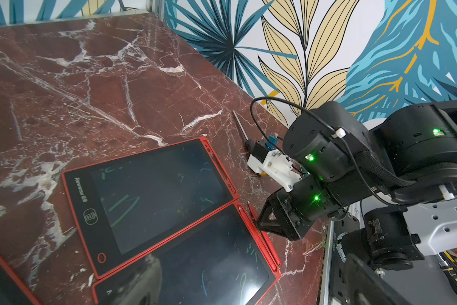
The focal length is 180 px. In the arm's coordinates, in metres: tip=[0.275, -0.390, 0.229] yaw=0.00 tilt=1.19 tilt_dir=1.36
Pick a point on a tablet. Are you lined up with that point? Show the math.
Tablet: at (140, 197)
Going straight down, the gripper lands at: (178, 294)
Gap right in the picture ≈ -0.083 m
Gap up in the picture ≈ 0.111 m
Picture right, in the arm's axes = (cos(yaw), sin(yaw)) = (cos(0.00), sin(0.00)) = (1.000, 0.000)
Picture up, in the arm's axes = (-sin(yaw), cos(yaw)) = (0.000, 1.000)
Move = gap right × picture right + gap up × picture up = -0.083 × (1.000, 0.000) + 0.111 × (0.000, 1.000) = (-0.083, 0.111) m
Target = tip + move = (0.275, -0.390) + (-0.083, 0.111) = (0.192, -0.279) m
Length of the move = √((-0.083)² + 0.111²) = 0.139 m
Lined up (within 0.02 m)? 0.139 ≥ 0.02, so no
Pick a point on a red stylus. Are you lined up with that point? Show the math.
Red stylus: at (251, 208)
Going straight down, the gripper lands at: (178, 294)
Gap right in the picture ≈ 0.107 m
Gap up in the picture ≈ 0.133 m
Picture right, in the arm's axes = (cos(yaw), sin(yaw)) = (cos(0.00), sin(0.00)) = (1.000, 0.000)
Picture up, in the arm's axes = (-sin(yaw), cos(yaw)) = (0.000, 1.000)
Move = gap right × picture right + gap up × picture up = 0.107 × (1.000, 0.000) + 0.133 × (0.000, 1.000) = (0.107, 0.133) m
Target = tip + move = (0.275, -0.390) + (0.107, 0.133) = (0.382, -0.257) m
Length of the move = √(0.107² + 0.133²) = 0.171 m
Lined up (within 0.02 m)? 0.171 ≥ 0.02, so no
